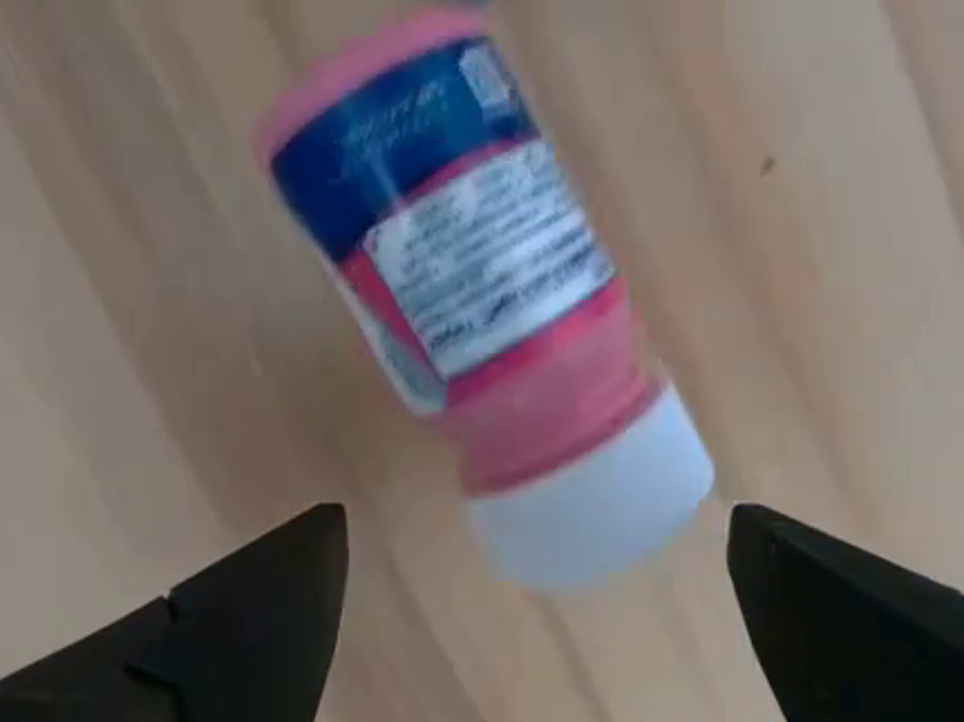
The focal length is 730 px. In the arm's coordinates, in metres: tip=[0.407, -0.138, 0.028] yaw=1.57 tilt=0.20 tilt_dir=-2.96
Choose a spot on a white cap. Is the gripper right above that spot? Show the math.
White cap: pixel (569, 526)
Spot straight below the gripper: (549, 530)
Gap right in the picture ≈ 0.003 m
Gap up in the picture ≈ 0.001 m
Picture right, in the arm's axes = (cos(yaw), sin(yaw)) = (cos(1.57), sin(1.57)) = (0.001, 1.000)
Picture up, in the arm's axes = (-sin(yaw), cos(yaw)) = (-1.000, 0.001)
Move = gap right * picture right + gap up * picture up = 0.003 * (0.001, 1.000) + 0.001 * (-1.000, 0.001) = (-0.001, 0.003) m
New position = tip + move = (0.407, -0.138) + (-0.001, 0.003) = (0.406, -0.135) m
Length of the move = sqrt((-0.001)^2 + 0.003^2) = 0.003 m
Lined up (within 0.02 m)? 0.003 < 0.02, so yes
